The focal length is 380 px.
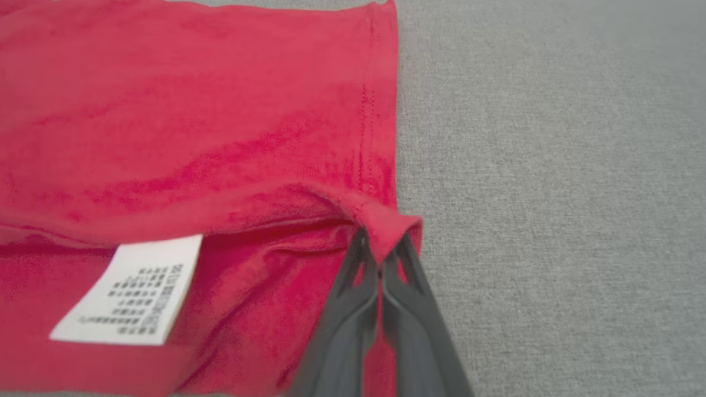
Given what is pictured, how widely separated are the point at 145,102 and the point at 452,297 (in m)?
0.172

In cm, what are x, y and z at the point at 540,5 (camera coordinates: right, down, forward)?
(13.8, -14.2, 26.6)

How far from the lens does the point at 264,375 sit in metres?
0.135

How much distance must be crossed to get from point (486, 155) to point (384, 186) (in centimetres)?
5.8

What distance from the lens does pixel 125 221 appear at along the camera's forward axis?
5.93 inches

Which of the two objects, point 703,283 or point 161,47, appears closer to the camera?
point 703,283

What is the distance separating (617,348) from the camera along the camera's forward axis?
0.146 m

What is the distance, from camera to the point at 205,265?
0.151m

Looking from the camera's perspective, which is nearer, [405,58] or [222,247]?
[222,247]

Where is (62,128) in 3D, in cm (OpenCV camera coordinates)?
(-13.6, -3.3, 18.2)

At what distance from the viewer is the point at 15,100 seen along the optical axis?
19.3 centimetres

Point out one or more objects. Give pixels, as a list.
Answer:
- care label [129, 289]

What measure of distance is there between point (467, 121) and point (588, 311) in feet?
0.341

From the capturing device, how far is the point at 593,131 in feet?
0.643

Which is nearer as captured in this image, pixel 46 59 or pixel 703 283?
pixel 703 283

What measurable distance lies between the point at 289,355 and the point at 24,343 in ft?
0.304

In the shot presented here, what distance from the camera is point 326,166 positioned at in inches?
6.83

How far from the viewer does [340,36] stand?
0.754ft
